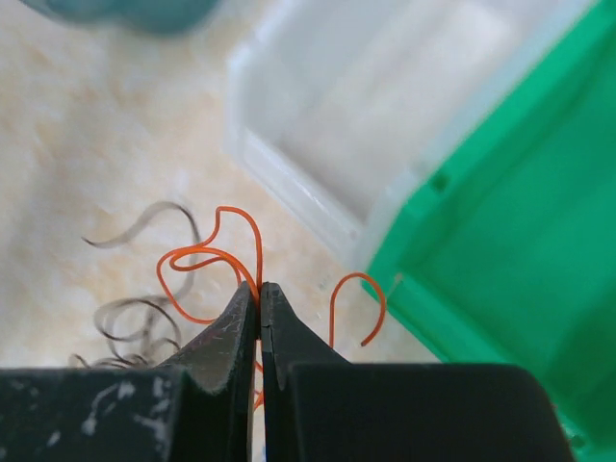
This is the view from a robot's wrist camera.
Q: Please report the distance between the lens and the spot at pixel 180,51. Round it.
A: About 13 inches
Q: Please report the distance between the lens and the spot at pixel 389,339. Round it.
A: About 9 inches
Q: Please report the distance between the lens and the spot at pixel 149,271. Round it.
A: About 12 inches
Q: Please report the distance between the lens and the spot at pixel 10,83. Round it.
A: About 16 inches
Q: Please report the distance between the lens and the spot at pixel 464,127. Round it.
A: About 7 inches
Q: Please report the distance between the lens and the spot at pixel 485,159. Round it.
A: About 7 inches
